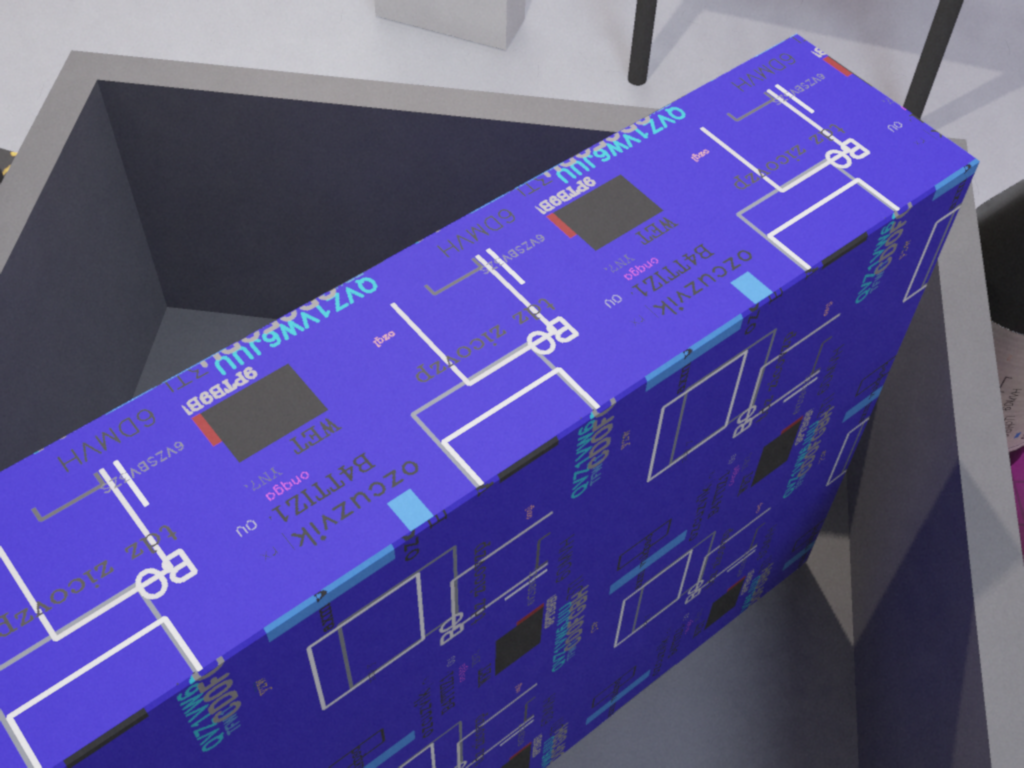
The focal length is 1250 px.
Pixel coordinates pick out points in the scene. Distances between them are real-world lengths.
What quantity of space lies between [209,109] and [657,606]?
0.724 ft

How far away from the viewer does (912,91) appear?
5.459ft

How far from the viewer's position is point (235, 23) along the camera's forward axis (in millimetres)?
1858

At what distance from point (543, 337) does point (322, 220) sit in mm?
221

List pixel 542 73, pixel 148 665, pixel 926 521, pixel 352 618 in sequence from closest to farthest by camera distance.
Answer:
pixel 148 665, pixel 352 618, pixel 926 521, pixel 542 73

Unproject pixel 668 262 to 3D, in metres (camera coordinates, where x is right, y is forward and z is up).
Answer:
(0.034, 0.269, 0.026)

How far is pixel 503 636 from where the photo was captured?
29.4 centimetres

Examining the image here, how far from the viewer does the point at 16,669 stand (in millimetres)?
211

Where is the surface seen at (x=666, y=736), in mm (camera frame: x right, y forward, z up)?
(50, 407, -114)

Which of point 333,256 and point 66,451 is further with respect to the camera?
point 333,256

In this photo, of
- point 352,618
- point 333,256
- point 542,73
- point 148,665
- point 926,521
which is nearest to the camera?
point 148,665

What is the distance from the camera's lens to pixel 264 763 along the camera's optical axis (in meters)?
0.25

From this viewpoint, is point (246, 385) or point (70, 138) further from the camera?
point (70, 138)

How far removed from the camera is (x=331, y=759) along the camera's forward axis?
0.902 ft

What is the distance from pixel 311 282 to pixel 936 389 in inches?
9.44

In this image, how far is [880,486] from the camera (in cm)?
41.5

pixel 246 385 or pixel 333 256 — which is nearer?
pixel 246 385

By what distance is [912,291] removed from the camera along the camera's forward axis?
322mm

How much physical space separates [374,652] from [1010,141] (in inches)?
66.82

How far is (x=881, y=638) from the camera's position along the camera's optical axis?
391mm

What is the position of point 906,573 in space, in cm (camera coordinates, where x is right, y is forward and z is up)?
(11.7, 37.1, -5.6)

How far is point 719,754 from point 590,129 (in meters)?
0.21

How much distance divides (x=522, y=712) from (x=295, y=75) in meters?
0.22
